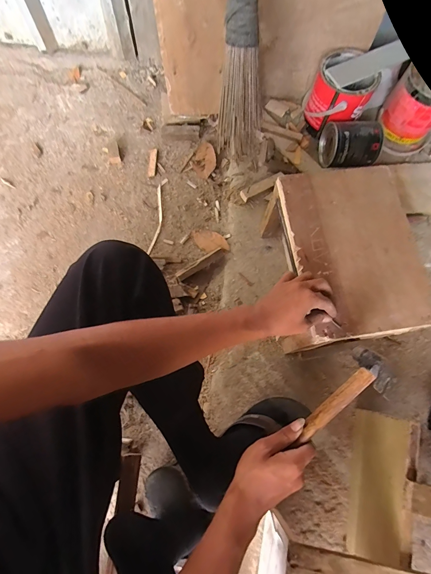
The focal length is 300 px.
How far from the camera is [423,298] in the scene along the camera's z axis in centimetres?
52.2

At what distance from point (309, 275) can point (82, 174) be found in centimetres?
72.6

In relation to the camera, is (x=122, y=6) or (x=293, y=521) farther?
(x=122, y=6)

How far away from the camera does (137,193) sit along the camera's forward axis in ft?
2.797

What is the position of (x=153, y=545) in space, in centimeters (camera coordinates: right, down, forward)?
(-11.6, 48.6, 56.8)

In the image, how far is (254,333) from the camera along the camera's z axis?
1.407 ft

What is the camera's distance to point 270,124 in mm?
854

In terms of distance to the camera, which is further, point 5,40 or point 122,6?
point 5,40

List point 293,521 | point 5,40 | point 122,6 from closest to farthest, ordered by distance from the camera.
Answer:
point 293,521, point 122,6, point 5,40

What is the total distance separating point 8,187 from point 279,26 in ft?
2.725

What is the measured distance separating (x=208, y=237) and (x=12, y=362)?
2.021 ft

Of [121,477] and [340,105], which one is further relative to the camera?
[340,105]

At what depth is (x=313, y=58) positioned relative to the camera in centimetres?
82.5

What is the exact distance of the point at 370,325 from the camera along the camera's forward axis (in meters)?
0.504

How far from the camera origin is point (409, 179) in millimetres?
833

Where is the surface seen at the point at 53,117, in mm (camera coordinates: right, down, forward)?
(-494, -518, 929)

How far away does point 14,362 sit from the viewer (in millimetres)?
244

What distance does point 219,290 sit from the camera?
0.756 metres

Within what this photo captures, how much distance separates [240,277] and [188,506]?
19.64 inches

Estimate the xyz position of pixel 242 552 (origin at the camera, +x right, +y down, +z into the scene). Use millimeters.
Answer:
(31, 303, 345)

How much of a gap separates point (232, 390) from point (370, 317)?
0.326 metres

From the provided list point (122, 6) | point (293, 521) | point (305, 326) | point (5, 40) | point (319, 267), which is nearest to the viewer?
point (305, 326)

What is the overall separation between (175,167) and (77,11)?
21.99 inches
